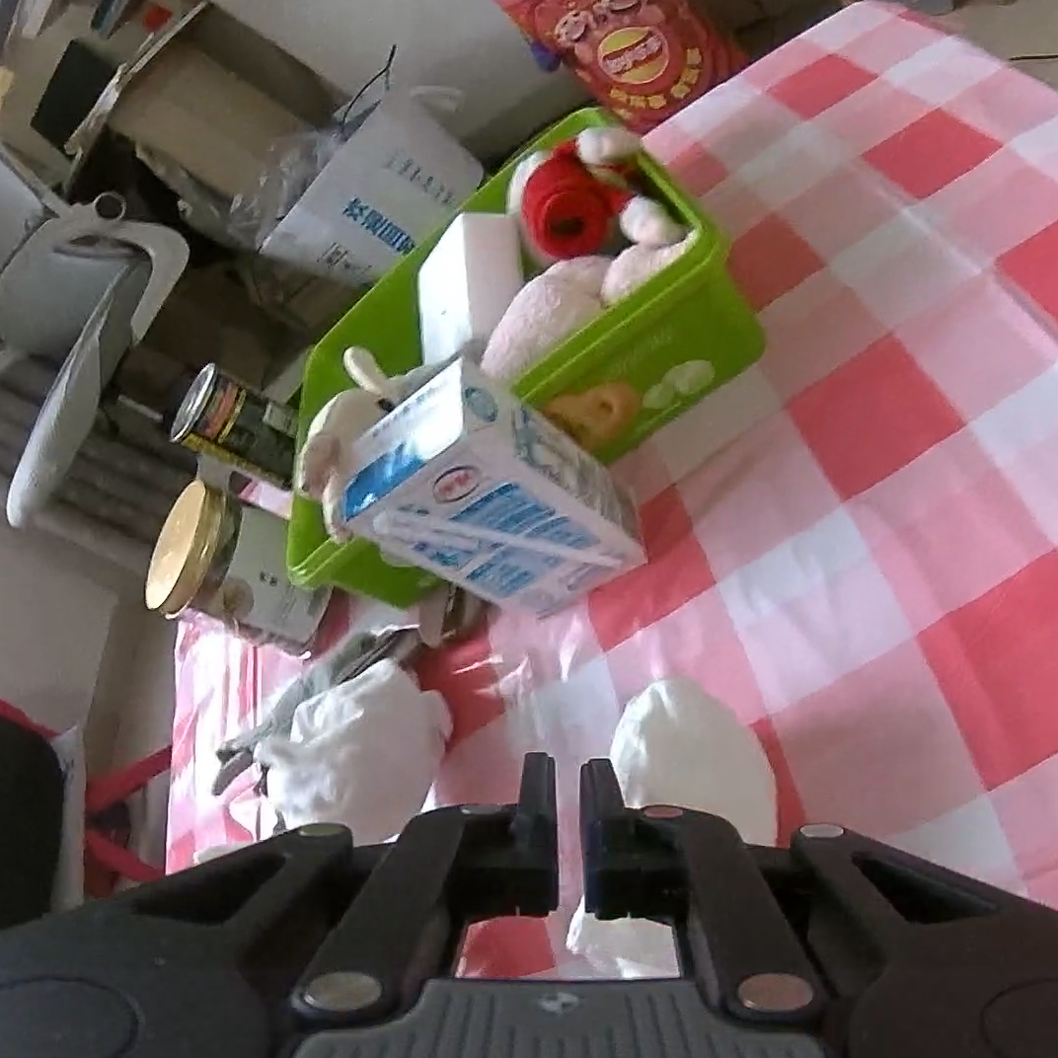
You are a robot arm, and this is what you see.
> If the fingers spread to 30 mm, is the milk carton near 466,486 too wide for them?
yes
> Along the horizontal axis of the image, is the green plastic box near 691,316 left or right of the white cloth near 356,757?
right
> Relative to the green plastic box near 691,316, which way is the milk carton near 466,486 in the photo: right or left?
left
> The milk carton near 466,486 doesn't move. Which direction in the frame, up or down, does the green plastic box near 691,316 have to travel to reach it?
down
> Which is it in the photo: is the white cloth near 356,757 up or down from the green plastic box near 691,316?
down
